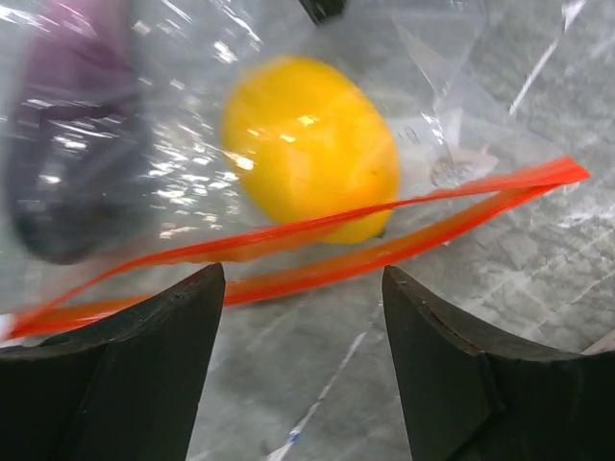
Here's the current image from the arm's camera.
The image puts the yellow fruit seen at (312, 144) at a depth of 5.6 in.
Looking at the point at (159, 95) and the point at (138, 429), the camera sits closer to the point at (138, 429).
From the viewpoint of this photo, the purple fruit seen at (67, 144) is 7.0 in away.
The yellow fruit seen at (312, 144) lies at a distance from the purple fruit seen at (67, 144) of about 4.8 in.
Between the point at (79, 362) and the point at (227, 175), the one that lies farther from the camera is the point at (227, 175).
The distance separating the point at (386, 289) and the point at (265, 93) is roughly 3.5 in.
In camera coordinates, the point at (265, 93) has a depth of 5.7 in.
